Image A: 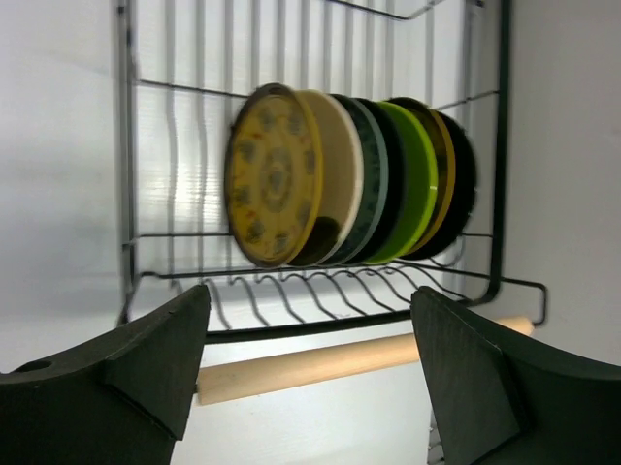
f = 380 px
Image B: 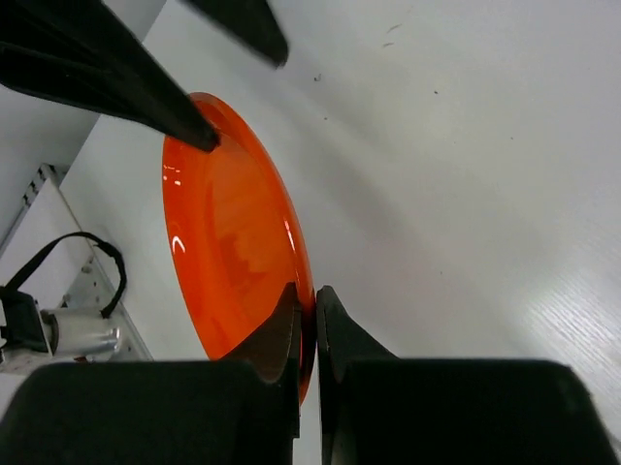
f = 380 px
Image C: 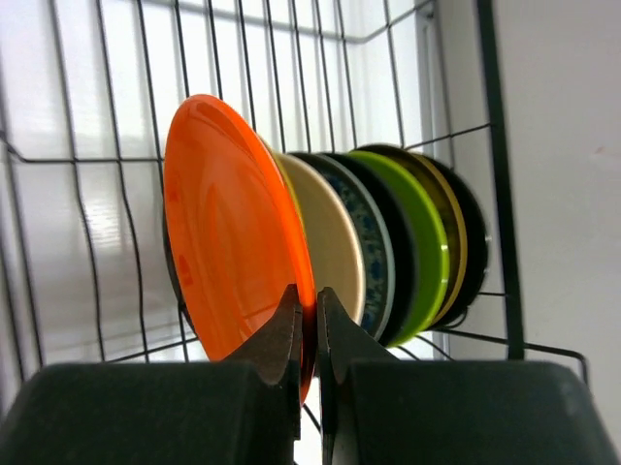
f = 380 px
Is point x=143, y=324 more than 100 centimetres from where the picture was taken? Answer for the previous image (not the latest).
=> No
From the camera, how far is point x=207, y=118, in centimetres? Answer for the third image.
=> 16.2
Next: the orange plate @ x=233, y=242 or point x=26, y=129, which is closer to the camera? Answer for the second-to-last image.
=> orange plate @ x=233, y=242
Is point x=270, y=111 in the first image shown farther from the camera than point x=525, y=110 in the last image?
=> No
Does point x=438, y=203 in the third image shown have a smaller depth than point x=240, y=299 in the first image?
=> Yes
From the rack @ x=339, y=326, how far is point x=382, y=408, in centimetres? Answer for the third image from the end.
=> 28.4
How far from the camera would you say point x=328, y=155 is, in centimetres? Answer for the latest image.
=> 25.4
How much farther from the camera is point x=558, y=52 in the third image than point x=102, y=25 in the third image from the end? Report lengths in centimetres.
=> 7.2
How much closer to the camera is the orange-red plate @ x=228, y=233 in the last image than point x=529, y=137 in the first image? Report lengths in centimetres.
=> 30.8
